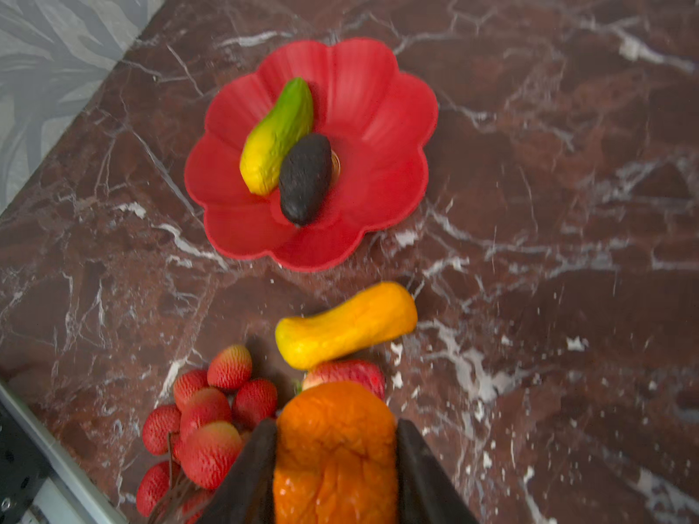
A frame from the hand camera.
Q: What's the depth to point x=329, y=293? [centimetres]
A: 29.1 cm
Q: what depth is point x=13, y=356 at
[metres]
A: 0.328 m
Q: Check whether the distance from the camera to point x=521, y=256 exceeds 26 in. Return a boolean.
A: false
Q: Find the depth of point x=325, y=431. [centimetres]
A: 8.0 cm
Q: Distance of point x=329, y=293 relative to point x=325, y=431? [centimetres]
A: 21.2 cm
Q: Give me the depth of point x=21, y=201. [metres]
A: 0.407 m
